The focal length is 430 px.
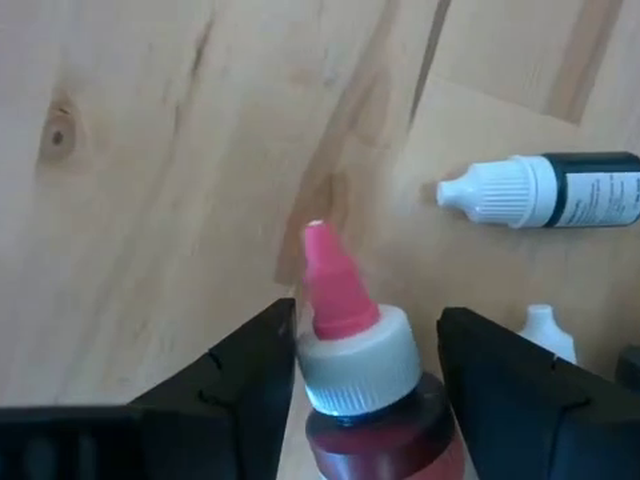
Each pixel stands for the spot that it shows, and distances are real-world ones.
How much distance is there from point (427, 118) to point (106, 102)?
8.0cm

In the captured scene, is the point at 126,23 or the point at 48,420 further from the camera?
the point at 126,23

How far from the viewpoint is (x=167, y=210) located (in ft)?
0.363

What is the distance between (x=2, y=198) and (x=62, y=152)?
1.9 cm

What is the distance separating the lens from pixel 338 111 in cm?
10.9

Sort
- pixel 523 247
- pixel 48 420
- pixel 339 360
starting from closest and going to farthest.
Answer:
pixel 48 420
pixel 339 360
pixel 523 247

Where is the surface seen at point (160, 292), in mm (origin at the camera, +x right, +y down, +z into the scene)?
(-41, 14, 113)

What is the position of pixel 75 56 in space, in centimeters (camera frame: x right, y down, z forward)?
(-5.9, -4.4, 10.5)

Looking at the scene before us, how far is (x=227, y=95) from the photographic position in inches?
4.24

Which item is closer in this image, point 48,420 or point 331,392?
point 48,420

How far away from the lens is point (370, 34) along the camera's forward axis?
0.107 m

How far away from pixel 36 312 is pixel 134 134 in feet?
0.174

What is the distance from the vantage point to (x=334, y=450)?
88 millimetres

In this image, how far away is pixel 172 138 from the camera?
0.356 feet

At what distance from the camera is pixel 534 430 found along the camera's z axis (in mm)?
64

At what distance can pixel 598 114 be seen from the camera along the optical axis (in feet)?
0.367

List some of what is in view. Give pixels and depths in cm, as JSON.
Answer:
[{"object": "red bottle", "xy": [360, 380], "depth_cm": 8.8}]

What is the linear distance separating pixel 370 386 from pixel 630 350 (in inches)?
2.96
